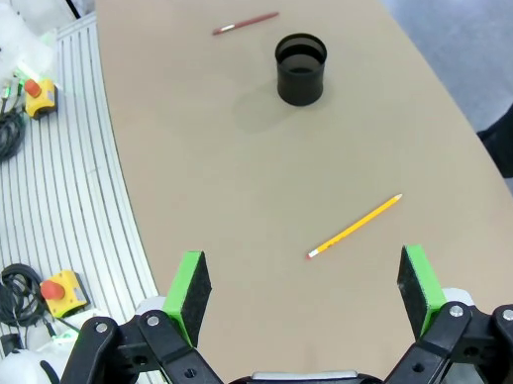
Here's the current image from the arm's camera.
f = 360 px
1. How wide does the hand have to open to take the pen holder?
It measures about 71 millimetres.
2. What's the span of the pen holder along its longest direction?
It's 121 millimetres long.
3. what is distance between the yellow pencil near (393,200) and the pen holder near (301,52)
It comes to 290 millimetres.
